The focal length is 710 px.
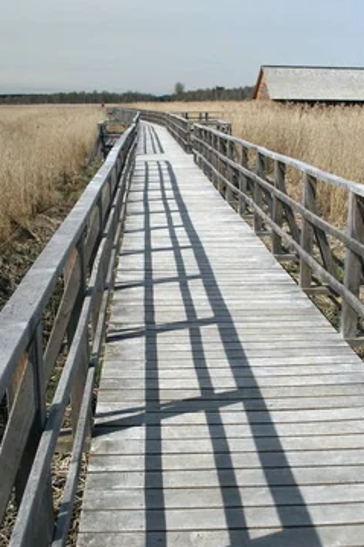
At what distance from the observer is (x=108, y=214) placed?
667cm

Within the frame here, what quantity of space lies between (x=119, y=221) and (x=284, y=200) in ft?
7.70

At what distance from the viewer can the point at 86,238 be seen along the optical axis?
157 inches

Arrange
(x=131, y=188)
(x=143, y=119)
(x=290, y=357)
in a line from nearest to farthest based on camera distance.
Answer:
(x=290, y=357), (x=131, y=188), (x=143, y=119)

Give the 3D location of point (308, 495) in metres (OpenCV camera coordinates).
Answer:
(0.52, 0.92, 2.86)

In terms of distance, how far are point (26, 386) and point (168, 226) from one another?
7.40m

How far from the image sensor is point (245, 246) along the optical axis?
8.01 metres

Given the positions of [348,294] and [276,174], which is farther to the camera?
[276,174]

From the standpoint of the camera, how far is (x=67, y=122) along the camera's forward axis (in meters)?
26.7

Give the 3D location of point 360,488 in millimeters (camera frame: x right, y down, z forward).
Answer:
(750, 903, 2915)

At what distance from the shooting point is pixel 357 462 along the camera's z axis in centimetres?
313

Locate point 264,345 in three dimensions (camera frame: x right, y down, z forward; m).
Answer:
(0.55, 0.48, 4.73)

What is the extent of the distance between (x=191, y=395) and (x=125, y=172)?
697cm

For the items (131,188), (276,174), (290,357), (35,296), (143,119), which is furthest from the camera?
(143,119)

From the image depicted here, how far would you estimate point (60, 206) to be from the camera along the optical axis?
38.7 ft

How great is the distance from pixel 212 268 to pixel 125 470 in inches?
156

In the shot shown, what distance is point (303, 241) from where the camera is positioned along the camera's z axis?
596 centimetres

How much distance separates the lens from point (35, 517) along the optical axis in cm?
185

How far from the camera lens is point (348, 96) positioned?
149ft

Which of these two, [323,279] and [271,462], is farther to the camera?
[323,279]

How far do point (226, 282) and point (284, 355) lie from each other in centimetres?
193

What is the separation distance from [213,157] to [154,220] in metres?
4.58

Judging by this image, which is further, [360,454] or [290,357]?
[290,357]
